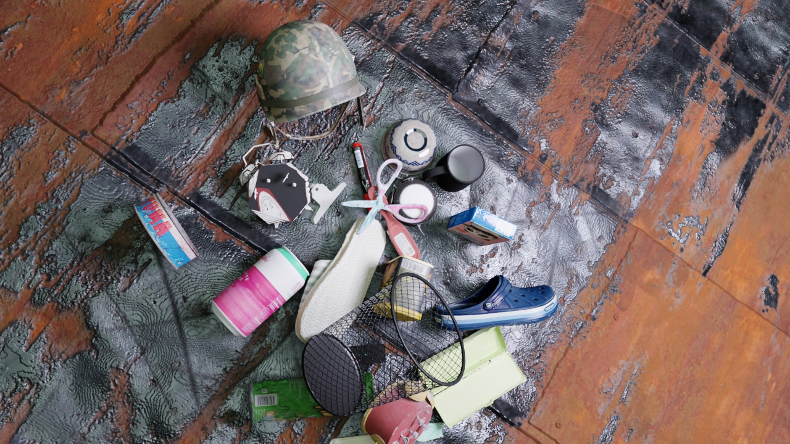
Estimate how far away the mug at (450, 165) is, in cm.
112.7
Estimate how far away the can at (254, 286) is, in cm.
101.3
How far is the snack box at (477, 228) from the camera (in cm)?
108.8
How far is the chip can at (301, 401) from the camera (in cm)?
101.3
